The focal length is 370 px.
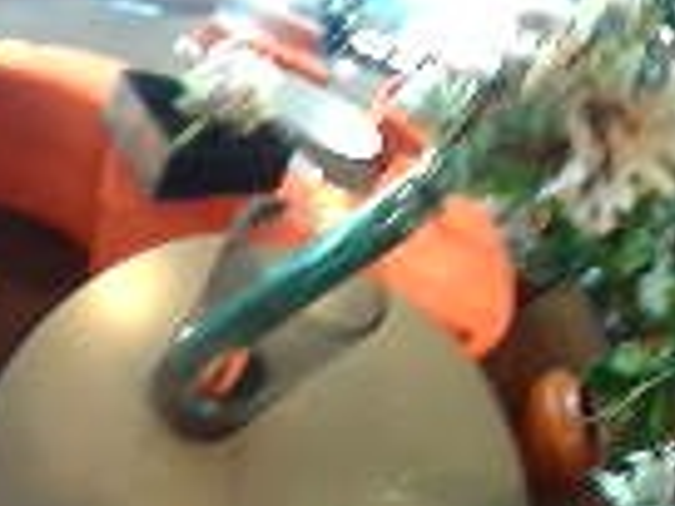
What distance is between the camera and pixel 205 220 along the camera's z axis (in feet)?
2.79

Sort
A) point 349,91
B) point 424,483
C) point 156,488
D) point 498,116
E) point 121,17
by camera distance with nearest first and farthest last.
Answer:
point 498,116 < point 156,488 < point 424,483 < point 121,17 < point 349,91

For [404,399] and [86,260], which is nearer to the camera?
[404,399]

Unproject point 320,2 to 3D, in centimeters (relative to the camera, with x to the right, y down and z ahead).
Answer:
(3.4, -363.6, 507.0)

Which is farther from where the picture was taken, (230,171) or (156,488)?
(230,171)

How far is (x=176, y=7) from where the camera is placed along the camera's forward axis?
4.15 m

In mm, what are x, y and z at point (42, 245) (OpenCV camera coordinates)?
(-1066, -54, 1077)

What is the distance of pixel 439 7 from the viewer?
5.11 m

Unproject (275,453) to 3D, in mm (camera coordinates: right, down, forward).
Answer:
(-58, 236, 402)

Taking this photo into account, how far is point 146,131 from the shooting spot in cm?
70.0

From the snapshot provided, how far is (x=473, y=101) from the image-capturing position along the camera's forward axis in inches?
9.88

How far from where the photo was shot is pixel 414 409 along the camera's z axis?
1.962 ft

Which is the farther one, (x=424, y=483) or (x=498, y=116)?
(x=424, y=483)

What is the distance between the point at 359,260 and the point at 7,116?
1243 millimetres

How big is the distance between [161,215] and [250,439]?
63.7cm

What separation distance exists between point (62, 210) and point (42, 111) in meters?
0.39

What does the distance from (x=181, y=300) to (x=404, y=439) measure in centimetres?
39.2

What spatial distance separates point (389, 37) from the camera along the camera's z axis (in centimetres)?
539.8

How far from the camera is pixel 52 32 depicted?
7.658 ft

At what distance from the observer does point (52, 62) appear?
34.00 inches

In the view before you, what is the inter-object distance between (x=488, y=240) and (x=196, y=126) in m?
2.07

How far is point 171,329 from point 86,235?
102.8 centimetres

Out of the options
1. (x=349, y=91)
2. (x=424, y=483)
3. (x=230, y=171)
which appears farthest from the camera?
(x=349, y=91)
